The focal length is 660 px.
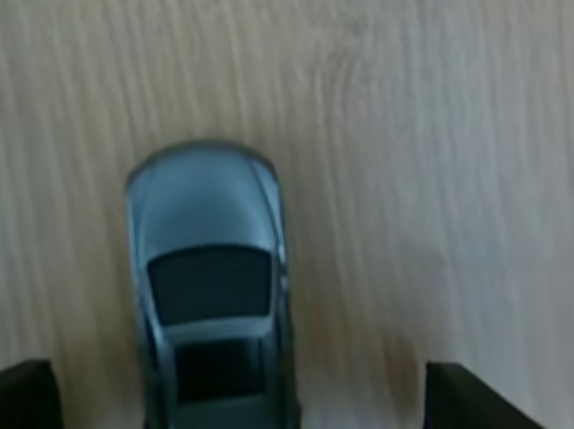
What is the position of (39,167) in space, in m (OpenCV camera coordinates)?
(-0.044, -0.009, 0.120)

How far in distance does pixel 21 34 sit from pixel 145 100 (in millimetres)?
24

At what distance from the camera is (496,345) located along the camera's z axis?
5.06 inches

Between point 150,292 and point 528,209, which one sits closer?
point 150,292

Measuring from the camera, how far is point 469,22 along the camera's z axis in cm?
12.2

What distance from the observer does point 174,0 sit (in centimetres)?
11.9

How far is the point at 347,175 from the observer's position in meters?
0.124

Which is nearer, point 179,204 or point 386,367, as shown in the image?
point 179,204

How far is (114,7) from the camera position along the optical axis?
0.388 ft

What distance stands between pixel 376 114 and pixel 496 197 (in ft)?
0.094

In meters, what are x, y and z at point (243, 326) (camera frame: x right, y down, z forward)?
(-0.007, 0.018, 0.104)

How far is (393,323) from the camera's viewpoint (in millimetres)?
127

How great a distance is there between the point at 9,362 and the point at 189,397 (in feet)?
0.135

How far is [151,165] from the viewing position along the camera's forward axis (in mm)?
108

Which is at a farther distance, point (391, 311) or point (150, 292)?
point (391, 311)

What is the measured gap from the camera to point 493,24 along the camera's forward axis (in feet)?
0.400

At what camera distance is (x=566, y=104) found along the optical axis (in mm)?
124

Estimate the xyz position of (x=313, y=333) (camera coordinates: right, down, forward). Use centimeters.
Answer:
(0.5, 2.3, 12.6)

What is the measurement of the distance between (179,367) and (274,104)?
0.050m

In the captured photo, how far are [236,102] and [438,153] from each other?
0.128ft
